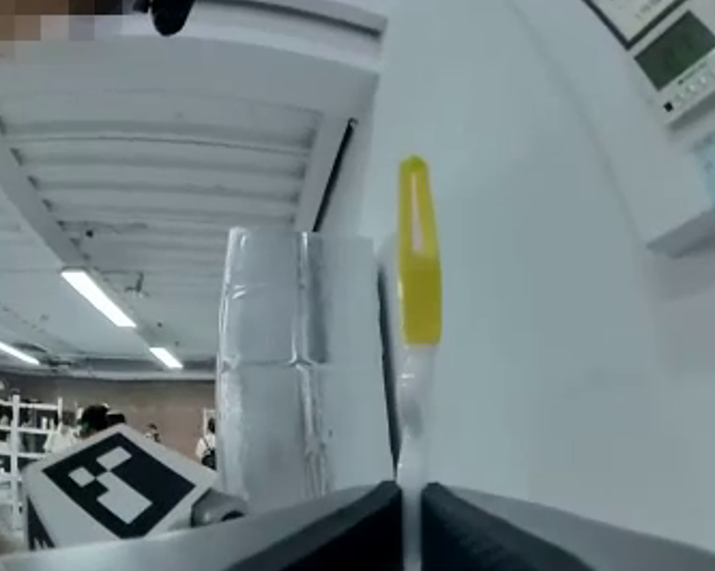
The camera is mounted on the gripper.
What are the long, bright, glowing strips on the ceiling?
Ceiling lights
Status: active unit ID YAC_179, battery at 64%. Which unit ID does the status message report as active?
The active unit ID is YAC_179.
Distance of the spot at [413, 333] relative to the spot at pixel [430, 516]?
About 6.8cm.
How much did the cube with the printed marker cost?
Can't tell from the photo.
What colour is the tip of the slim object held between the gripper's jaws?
Yellow
